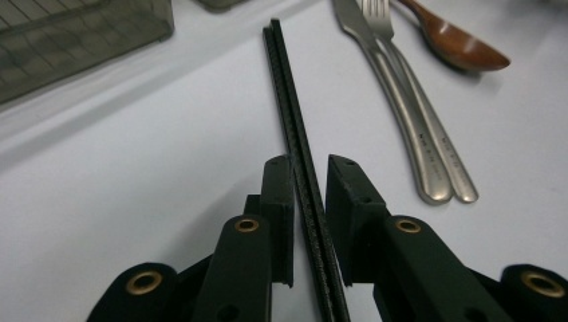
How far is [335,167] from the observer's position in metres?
0.094

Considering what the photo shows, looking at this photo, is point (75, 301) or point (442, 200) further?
point (442, 200)

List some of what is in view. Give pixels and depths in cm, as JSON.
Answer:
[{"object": "black chopsticks", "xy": [295, 126], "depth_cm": 15.5}]

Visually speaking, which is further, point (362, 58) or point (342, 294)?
point (362, 58)

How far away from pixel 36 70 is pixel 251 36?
0.385 ft

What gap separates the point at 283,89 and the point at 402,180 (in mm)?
83

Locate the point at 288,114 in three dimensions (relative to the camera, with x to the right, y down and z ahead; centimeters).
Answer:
(0.2, -2.5, 15.9)

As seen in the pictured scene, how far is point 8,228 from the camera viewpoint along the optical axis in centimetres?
10.7

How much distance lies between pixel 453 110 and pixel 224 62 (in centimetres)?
14.8

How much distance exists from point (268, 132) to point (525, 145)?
16.2cm

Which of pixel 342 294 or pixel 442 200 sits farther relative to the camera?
pixel 442 200

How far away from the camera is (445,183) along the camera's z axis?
148 mm

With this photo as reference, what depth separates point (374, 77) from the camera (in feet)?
0.627

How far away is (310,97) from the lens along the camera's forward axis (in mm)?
171

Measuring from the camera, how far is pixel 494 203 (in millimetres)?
152

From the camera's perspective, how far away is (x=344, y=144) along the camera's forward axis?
15.6 centimetres

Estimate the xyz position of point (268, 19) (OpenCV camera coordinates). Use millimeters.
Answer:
(-11, -101, 207)

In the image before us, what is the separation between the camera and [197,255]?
11.3 cm
